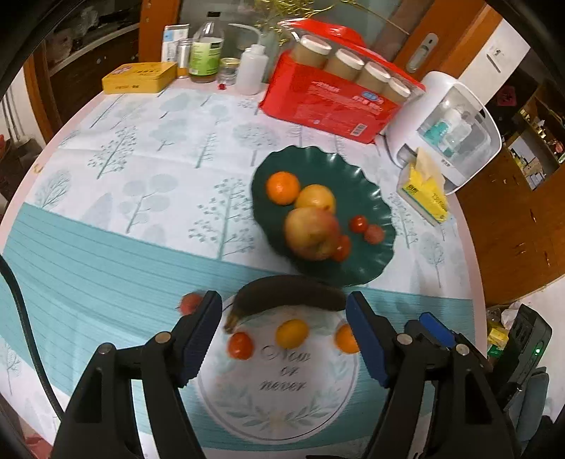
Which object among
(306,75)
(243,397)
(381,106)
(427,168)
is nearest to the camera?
(243,397)

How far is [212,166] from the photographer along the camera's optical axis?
0.994ft

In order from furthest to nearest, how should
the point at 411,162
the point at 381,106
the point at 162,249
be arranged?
the point at 411,162 → the point at 381,106 → the point at 162,249

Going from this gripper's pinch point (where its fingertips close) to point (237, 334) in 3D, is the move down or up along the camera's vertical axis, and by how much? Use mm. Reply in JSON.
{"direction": "down", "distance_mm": 61}

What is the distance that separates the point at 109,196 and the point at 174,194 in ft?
0.34

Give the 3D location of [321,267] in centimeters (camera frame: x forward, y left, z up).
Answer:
(27.2, -5.1, -3.4)

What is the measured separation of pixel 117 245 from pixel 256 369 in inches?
8.65

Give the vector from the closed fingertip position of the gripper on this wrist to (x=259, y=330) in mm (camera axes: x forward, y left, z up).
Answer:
(96, 24, -66)

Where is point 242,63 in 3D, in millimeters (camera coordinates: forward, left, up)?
(354, 86, 386)

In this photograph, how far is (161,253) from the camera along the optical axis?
228mm

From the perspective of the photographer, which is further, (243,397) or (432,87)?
(432,87)

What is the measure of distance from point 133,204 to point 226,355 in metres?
0.22

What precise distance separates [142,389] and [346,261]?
306 mm

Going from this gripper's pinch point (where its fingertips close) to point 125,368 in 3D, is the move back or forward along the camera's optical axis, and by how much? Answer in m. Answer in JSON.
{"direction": "back", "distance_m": 0.072}

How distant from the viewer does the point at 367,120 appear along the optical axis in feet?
1.29

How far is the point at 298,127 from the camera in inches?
16.27

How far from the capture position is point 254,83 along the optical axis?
0.40 metres

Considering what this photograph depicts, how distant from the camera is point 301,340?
212 millimetres

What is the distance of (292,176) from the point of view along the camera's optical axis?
283 mm

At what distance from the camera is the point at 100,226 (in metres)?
0.21

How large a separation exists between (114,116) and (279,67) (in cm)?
34.2

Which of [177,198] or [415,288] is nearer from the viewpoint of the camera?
[177,198]

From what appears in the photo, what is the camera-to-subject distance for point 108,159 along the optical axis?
0.25m

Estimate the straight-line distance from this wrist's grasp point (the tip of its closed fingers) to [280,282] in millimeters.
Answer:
98

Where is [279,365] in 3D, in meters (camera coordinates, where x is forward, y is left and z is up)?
(0.215, 0.002, -0.141)

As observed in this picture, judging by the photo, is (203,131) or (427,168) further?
(427,168)

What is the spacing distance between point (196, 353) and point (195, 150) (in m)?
0.32
